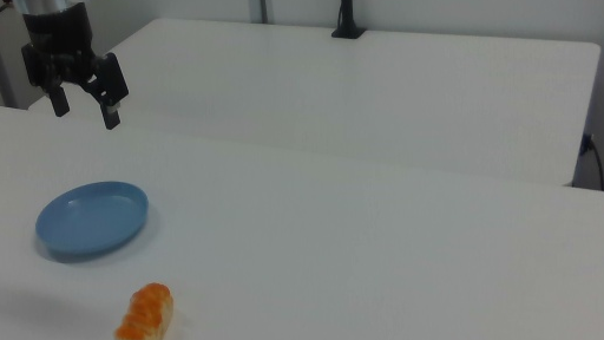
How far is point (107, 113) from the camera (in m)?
0.930
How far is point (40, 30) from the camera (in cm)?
85.8
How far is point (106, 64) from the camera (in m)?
0.881
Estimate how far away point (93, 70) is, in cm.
91.4
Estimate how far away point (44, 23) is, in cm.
85.0
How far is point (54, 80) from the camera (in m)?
0.944
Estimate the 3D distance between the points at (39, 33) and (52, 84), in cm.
9.8
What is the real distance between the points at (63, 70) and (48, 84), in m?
0.038
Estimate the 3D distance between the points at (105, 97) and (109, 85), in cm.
3.0
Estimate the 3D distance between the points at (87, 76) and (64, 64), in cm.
3.4
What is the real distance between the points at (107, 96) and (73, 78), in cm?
5.1
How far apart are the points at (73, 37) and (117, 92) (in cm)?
8.6
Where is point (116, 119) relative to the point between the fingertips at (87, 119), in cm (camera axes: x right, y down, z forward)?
4.4, 0.3, -3.4
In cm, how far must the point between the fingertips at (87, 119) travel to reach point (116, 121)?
5.7
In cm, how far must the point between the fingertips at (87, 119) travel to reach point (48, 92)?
6.2
